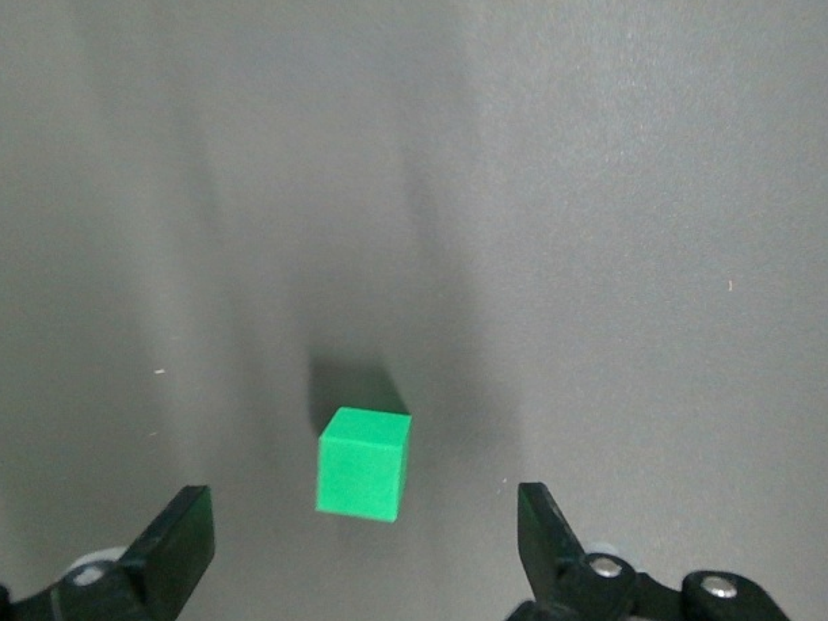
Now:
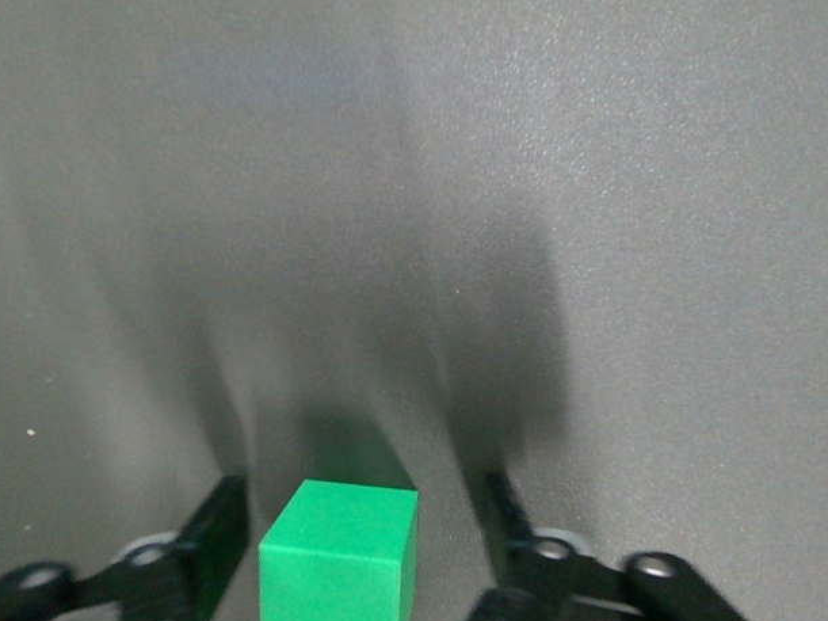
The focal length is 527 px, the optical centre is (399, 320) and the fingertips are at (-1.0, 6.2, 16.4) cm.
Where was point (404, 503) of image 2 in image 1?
[403, 421]
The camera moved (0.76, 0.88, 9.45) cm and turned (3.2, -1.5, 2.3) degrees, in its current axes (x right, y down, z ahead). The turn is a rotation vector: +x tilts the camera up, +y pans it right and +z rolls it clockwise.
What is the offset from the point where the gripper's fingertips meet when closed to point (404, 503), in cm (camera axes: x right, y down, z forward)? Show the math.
Match in image 1: (403, 421)
Lens distortion: small
Corrected for the turn = (403, 421) rotated by (-3.2, 1.5, -2.3) degrees = (422, 451)
Parallax in y = 451 − 503 = -52 px
Pixels from centre = 451 − 320 = 131 px
Depth = (focal length × move down − pixels from centre × move ahead) ÷ parallax = (527 × 0.88 − 131 × 9.45) ÷ (-52) = (463.76 − 1237.95) ÷ (-52) = -774.19 ÷ (-52) = 14.9 cm
Right of the camera = (x − centre x) × depth ÷ focal length = (404 − 399) × 14.9 ÷ 527 = 0.1 cm
Down from the camera = (y − centre y) × depth ÷ focal length = (503 − 320) × 14.9 ÷ 527 = 5.2 cm
Offset = (right, down, depth) − fingertips = (0.1, 5.2, 14.9) − (-1.0, 6.2, 16.4) = (1.1, -1.0, -1.5) cm
Between the fingers? maybe
